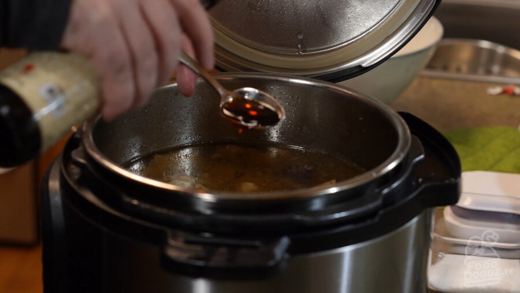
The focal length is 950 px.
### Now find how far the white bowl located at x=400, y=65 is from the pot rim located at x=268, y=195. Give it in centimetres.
37.7

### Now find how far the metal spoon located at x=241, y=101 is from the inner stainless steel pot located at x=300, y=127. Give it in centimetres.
8.1

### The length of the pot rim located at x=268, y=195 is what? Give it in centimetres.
19.9

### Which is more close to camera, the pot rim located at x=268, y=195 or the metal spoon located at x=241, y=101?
pot rim

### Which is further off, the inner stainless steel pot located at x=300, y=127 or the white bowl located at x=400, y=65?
white bowl

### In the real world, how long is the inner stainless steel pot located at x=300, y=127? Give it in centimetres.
25.4

